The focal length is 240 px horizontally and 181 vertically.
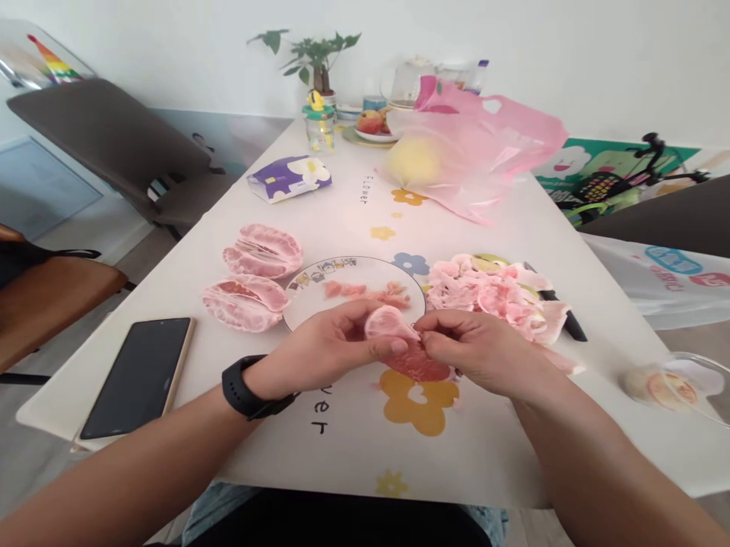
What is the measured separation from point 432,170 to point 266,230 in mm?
356

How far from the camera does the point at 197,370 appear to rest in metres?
0.298

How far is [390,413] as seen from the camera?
0.271 metres

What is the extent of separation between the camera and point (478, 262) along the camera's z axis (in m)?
0.404

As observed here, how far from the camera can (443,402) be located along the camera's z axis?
282mm

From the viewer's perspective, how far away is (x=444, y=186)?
1.569 feet

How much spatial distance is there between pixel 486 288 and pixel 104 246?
6.161 feet

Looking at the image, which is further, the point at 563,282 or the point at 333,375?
the point at 563,282

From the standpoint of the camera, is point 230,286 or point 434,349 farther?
point 230,286

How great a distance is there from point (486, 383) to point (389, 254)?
31.2cm

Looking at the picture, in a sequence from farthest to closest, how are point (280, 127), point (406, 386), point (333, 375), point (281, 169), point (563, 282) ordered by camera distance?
point (280, 127) > point (281, 169) > point (563, 282) > point (406, 386) > point (333, 375)

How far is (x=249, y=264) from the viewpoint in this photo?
1.169 feet

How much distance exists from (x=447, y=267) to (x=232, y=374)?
0.329m

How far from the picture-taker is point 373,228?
1.625ft

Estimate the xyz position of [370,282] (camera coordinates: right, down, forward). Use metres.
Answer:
(0.009, 0.020, 0.380)

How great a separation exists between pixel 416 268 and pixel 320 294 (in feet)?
0.597

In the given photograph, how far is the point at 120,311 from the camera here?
336 mm

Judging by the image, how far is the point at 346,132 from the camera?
842 mm

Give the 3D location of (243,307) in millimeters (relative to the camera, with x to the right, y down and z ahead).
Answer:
(-160, 60, 308)

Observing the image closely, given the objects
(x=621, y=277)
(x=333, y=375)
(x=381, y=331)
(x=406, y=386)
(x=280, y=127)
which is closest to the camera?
(x=333, y=375)

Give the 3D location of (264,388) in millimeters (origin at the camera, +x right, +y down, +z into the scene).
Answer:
(-82, 124, 190)

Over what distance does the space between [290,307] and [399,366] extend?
6.93 inches

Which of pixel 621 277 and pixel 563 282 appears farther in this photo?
pixel 621 277
